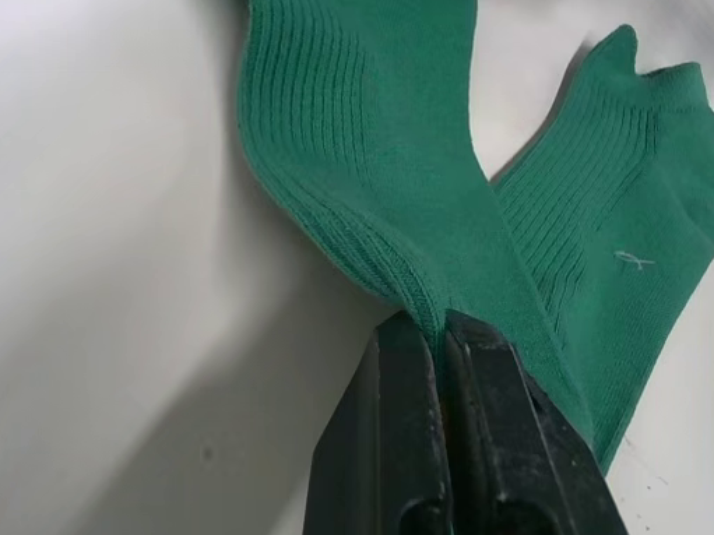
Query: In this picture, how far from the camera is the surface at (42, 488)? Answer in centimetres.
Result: 9.3 cm or so.
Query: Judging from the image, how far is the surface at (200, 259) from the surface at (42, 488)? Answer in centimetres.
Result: Roughly 4.8 cm in a straight line.
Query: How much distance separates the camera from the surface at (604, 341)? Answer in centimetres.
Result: Maybe 14.6 cm.
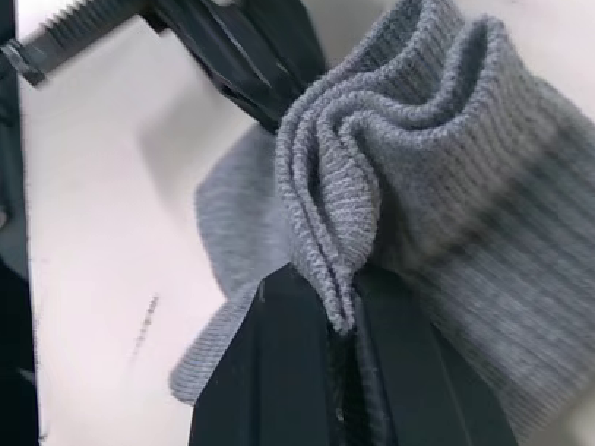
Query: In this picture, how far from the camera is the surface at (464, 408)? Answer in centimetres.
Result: 6.5 cm or so.
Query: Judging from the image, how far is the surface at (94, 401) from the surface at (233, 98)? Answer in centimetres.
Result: Roughly 9.3 cm in a straight line.
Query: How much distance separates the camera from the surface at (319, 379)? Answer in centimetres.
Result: Maybe 6.6 cm.
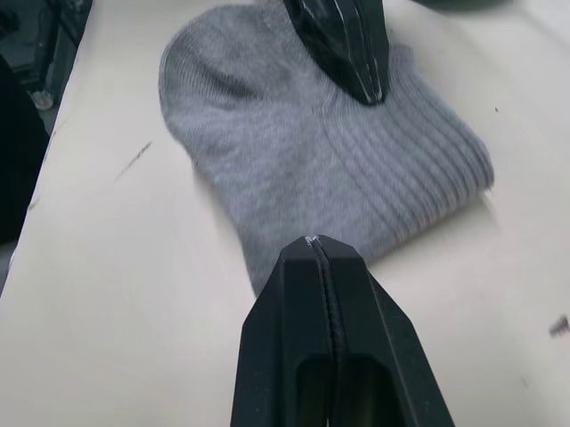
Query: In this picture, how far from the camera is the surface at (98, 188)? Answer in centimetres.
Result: 13.6 cm or so.
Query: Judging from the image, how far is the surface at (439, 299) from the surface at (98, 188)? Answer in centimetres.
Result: Roughly 12.8 cm in a straight line.
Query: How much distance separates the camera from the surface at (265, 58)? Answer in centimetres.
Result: Maybe 14.4 cm.
